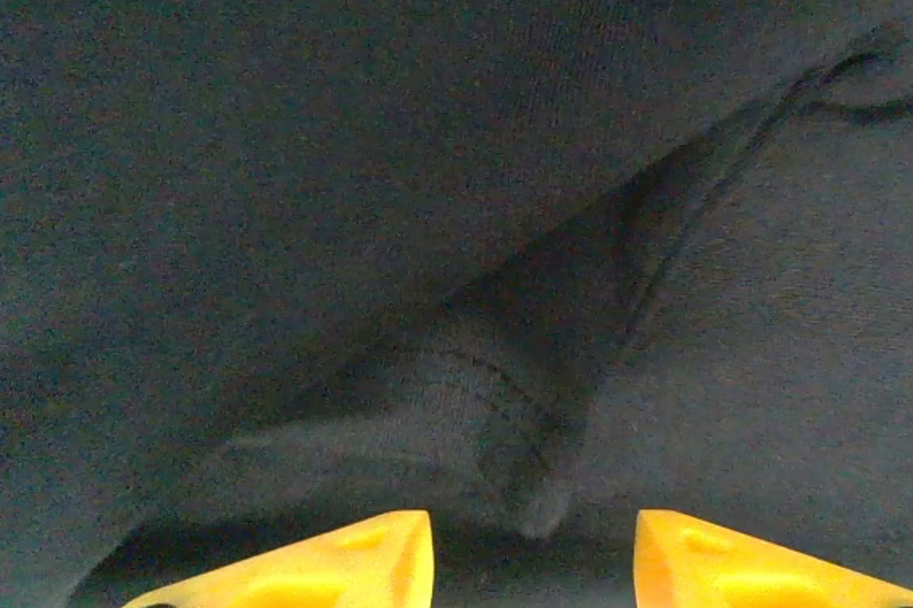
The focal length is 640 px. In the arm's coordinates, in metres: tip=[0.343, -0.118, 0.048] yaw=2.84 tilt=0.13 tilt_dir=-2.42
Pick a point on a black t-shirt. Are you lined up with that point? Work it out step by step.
Black t-shirt: pixel (533, 389)
Where the gripper would land: (523, 448)
Error right in the image ≈ 0.002 m
Error up in the image ≈ 0.011 m
Image right, in the arm's axes = (cos(yaw), sin(yaw)) = (cos(2.84), sin(2.84)) = (-0.955, 0.297)
Image up, in the arm's axes = (-sin(yaw), cos(yaw)) = (-0.297, -0.955)
Move = error right · image right + error up · image up = 0.002 · (-0.955, 0.297) + 0.011 · (-0.297, -0.955) = (-0.005, -0.010) m
New position = tip + move = (0.343, -0.118) + (-0.005, -0.010) = (0.338, -0.128) m
Distance to move = √((-0.005)² + (-0.010)²) = 0.011 m
Lined up (within 0.02 m)? 0.011 < 0.02, so yes
